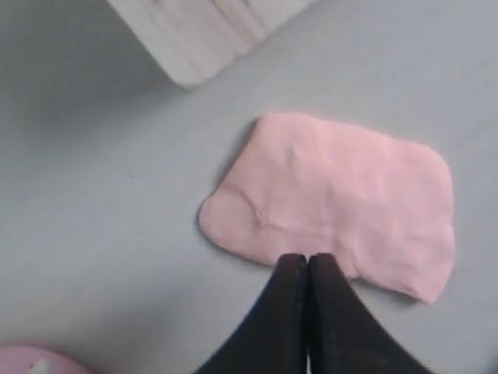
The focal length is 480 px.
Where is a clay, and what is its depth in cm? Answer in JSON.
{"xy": [354, 193], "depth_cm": 14.7}
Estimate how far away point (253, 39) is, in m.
0.084
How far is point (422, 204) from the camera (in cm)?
15.0
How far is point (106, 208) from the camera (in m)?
0.160
